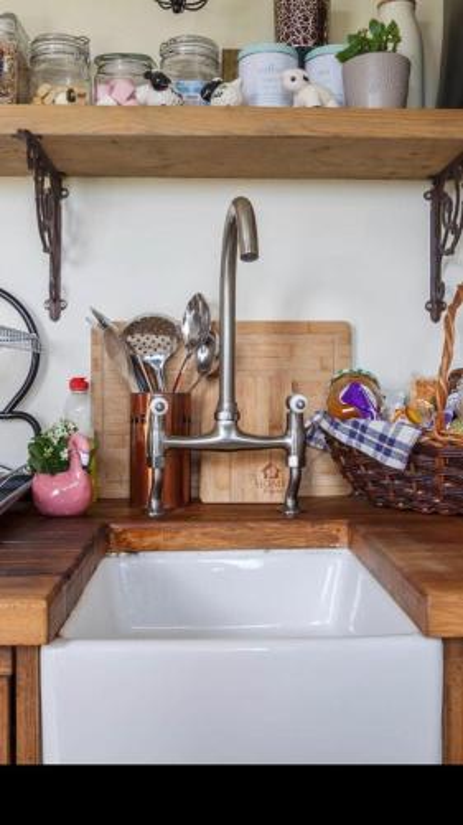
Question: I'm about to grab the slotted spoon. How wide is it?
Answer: 0.08m

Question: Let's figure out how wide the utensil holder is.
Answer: 0.09m

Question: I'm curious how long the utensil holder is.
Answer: 0.17m

